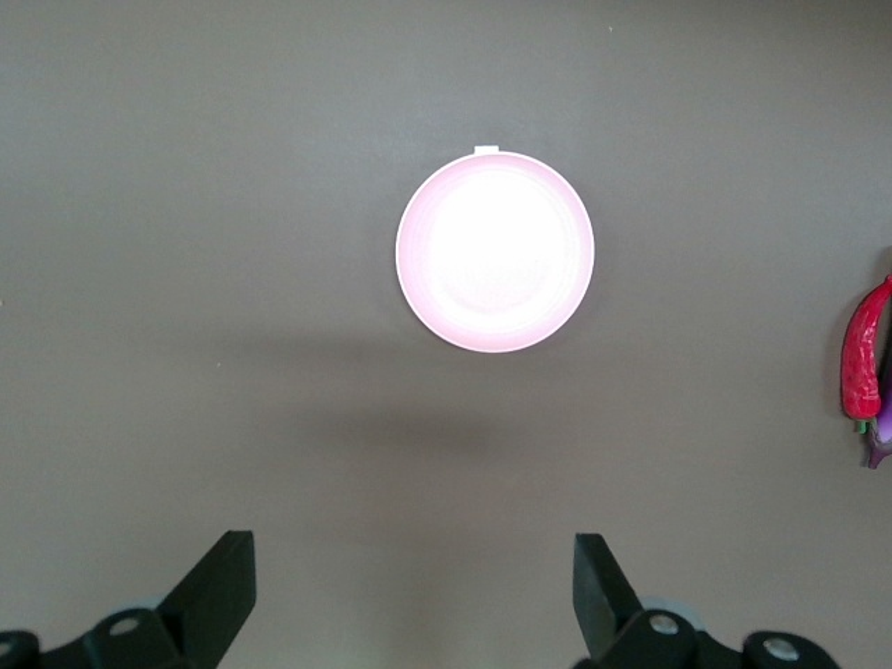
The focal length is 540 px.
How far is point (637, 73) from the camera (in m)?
0.530
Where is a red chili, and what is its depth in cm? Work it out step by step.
Location: (862, 403)
Opposite edges: (857, 420), (869, 292)
Apparent span = √((869 − 857)² + (420 − 292)²) = 129 px
Real span ≈ 14.2 cm
Distance from the camera = focal length × real span ÷ apparent span = 540 × 14.2 ÷ 129 = 59.4 cm
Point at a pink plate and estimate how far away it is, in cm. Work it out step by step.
Location: (494, 237)
Opposite edges: (424, 322), (565, 181)
Apparent span = √((565 − 424)² + (322 − 181)²) = 199 px
Real span ≈ 19.7 cm
Distance from the camera = focal length × real span ÷ apparent span = 540 × 19.7 ÷ 199 = 53.5 cm
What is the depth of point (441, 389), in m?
0.585
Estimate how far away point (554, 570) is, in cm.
63.3
